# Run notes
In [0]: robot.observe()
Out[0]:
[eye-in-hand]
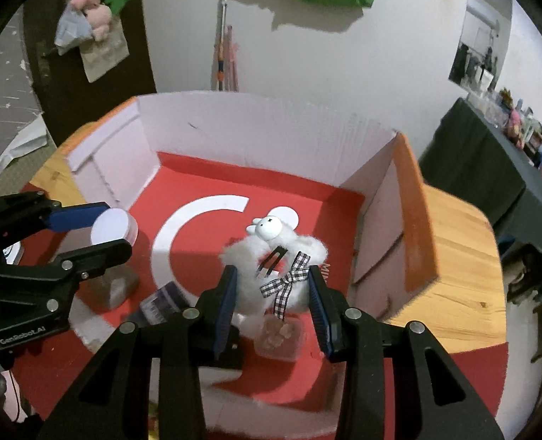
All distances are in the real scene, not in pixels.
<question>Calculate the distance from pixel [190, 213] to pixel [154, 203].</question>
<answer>2.1 inches</answer>
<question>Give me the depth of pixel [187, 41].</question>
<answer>34.4 inches</answer>
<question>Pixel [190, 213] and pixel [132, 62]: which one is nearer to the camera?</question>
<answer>pixel [190, 213]</answer>
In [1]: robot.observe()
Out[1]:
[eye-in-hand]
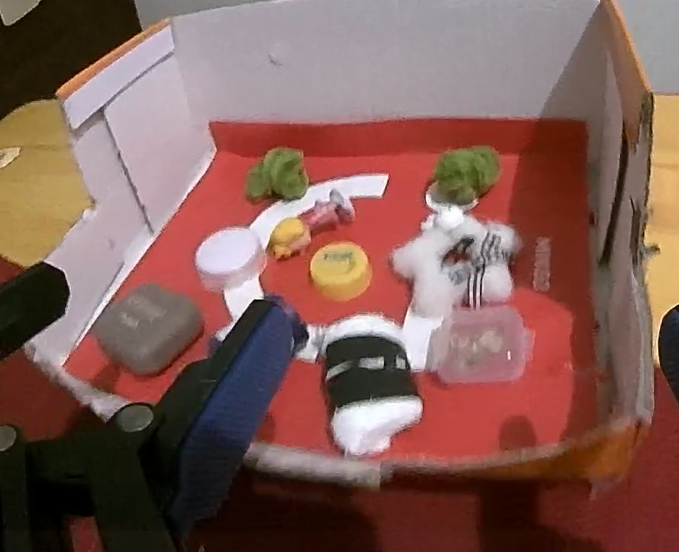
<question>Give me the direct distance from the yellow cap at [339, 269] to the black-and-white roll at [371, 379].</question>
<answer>3.0 inches</answer>
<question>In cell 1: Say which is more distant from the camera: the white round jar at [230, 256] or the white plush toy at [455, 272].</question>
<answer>the white round jar</answer>
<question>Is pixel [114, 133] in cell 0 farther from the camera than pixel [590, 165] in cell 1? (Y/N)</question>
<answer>N</answer>
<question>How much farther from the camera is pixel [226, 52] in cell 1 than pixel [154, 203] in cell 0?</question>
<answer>3.4 inches</answer>
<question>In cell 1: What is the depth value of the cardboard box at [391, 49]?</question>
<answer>11.1 inches</answer>
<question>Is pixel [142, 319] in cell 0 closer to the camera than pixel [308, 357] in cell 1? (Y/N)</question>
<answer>Y</answer>
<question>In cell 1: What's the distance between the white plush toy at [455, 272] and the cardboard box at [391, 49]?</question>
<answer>5.5 inches</answer>
